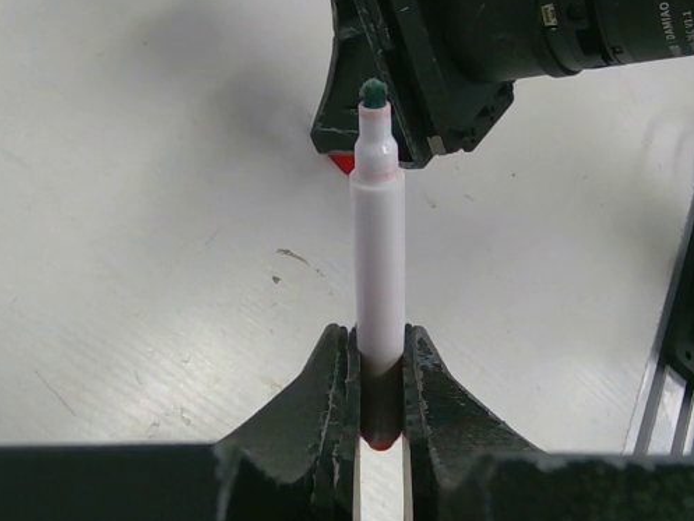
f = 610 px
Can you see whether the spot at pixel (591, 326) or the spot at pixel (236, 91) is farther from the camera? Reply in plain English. The spot at pixel (591, 326), I'd say.
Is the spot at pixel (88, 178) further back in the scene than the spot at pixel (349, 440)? yes
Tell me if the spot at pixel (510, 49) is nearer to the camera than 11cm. no
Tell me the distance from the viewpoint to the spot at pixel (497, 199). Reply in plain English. 38.2cm.
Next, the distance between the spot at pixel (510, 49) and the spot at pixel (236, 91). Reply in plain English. About 16.4cm apart.
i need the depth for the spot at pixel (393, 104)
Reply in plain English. 24.2cm from the camera.
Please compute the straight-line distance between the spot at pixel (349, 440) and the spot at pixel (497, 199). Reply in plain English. Roughly 31.2cm.
